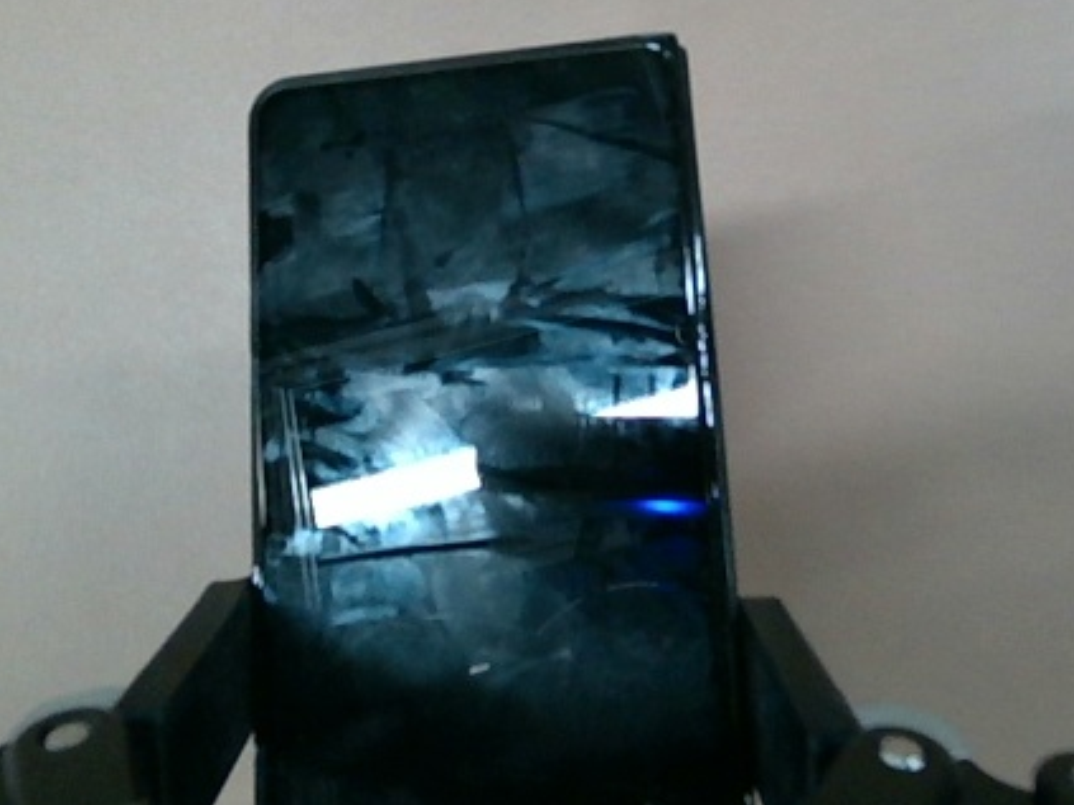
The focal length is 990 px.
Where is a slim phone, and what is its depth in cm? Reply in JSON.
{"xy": [496, 679], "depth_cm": 14.3}
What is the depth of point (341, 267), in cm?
15.8
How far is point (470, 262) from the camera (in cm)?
15.6
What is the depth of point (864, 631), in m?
0.28
